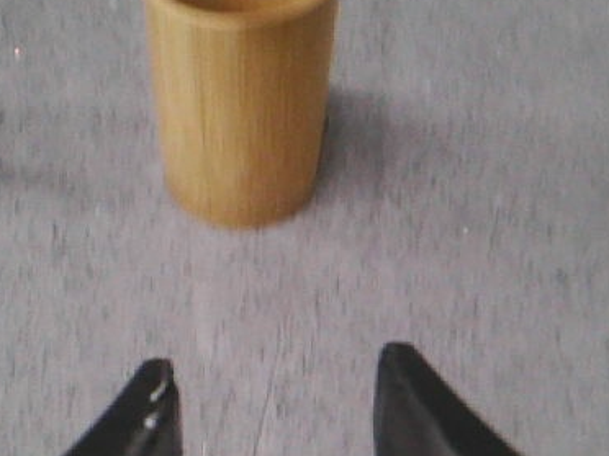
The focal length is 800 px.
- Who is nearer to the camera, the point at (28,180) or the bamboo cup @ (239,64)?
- the bamboo cup @ (239,64)
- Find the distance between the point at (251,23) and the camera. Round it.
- 28 cm
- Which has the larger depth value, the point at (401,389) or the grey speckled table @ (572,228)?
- the grey speckled table @ (572,228)
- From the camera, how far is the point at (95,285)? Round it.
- 37 cm
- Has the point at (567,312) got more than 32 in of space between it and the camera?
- no
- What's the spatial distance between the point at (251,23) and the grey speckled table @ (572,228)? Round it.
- 21 cm
